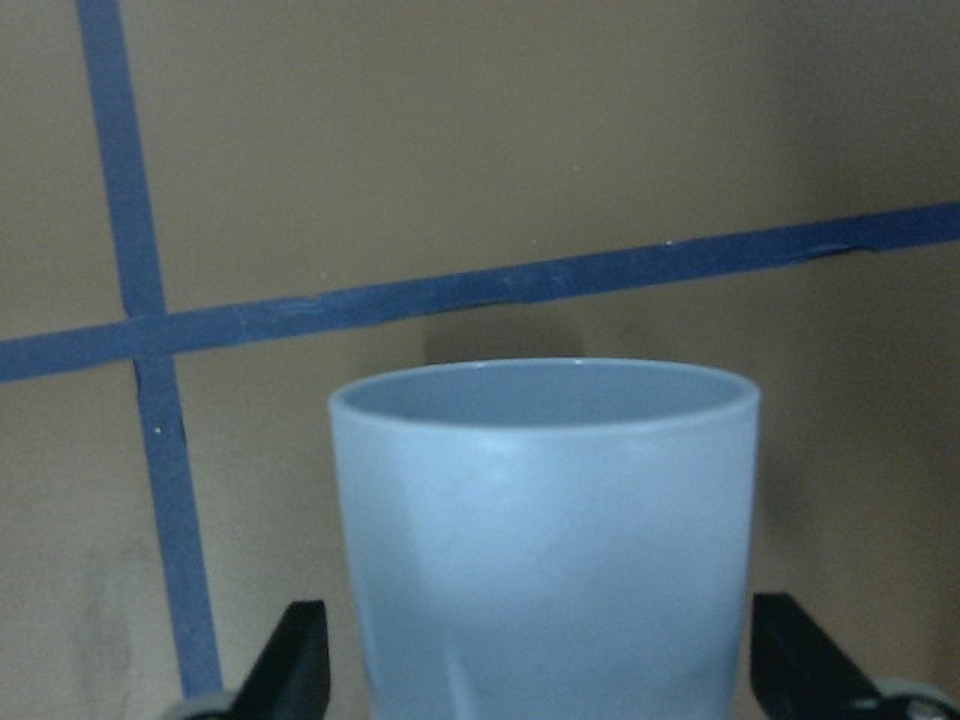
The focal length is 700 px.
claw tip to the cup at (548, 540) distance: 53 mm
